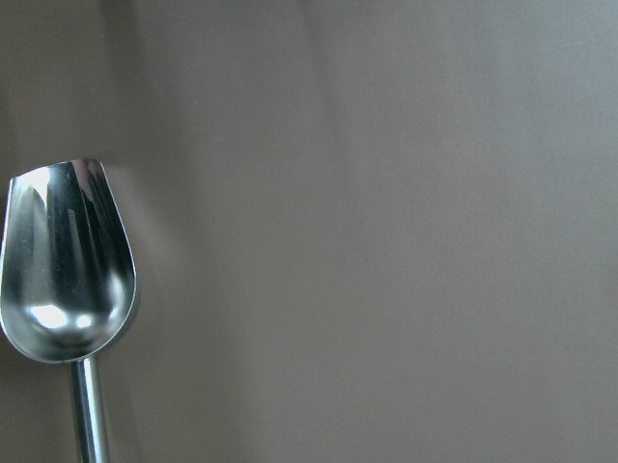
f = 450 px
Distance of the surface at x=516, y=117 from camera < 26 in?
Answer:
Yes
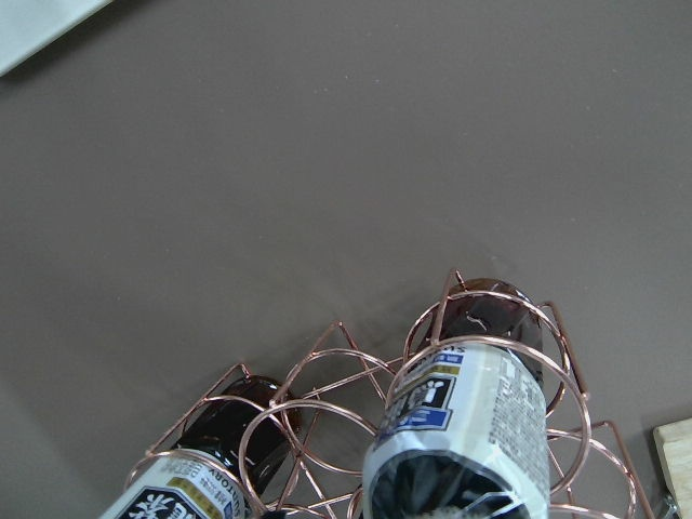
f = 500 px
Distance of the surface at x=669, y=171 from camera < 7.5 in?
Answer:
No
